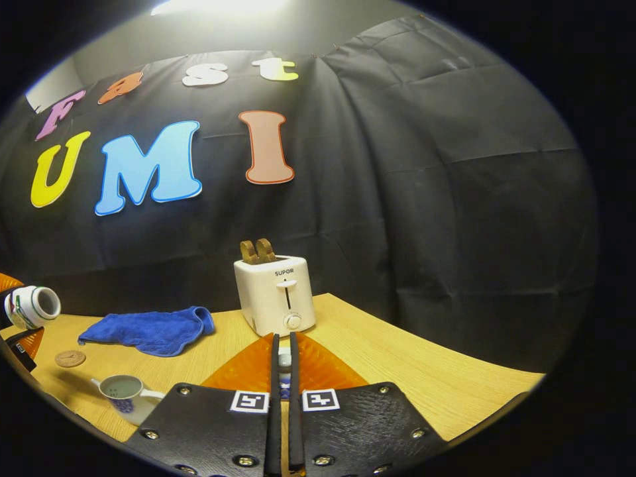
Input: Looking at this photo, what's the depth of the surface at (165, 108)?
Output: 46.7 cm
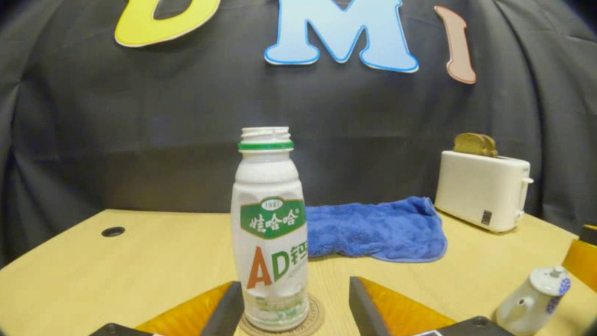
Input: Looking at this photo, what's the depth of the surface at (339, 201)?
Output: 56.7 cm
